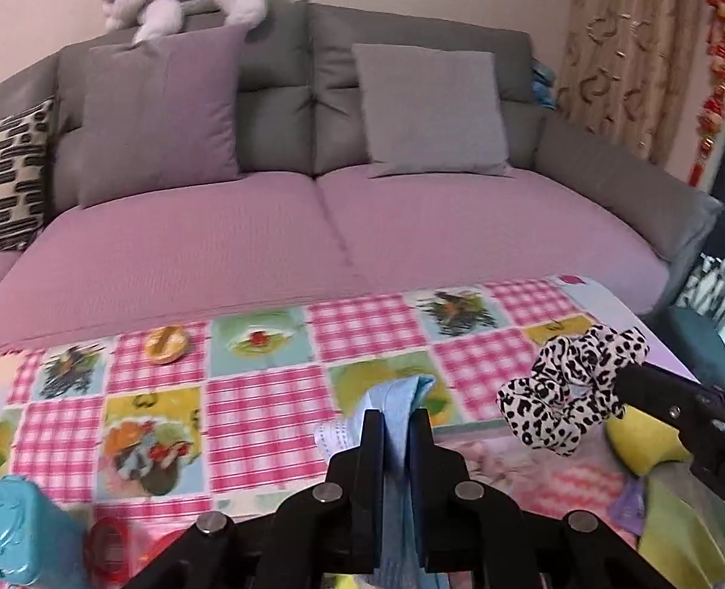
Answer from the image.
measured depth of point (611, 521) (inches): 8
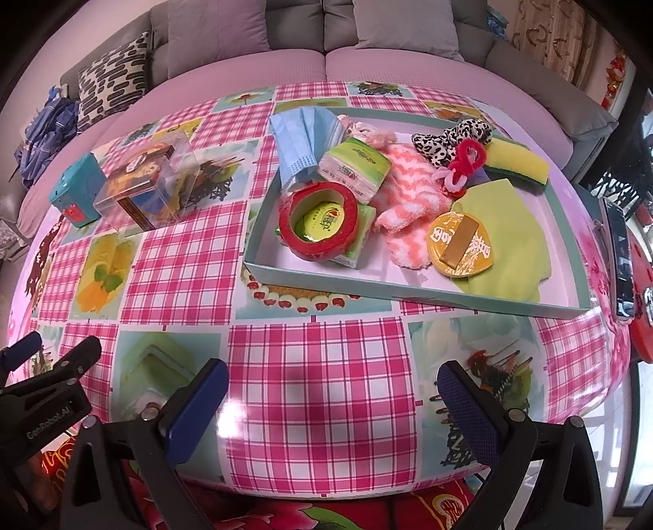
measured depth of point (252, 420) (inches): 5
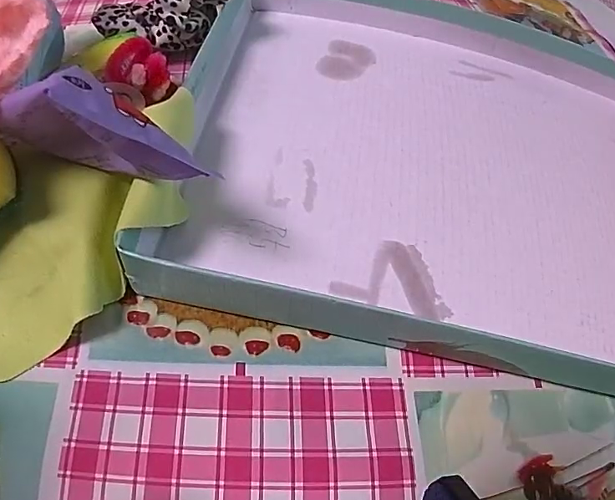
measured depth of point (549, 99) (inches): 12
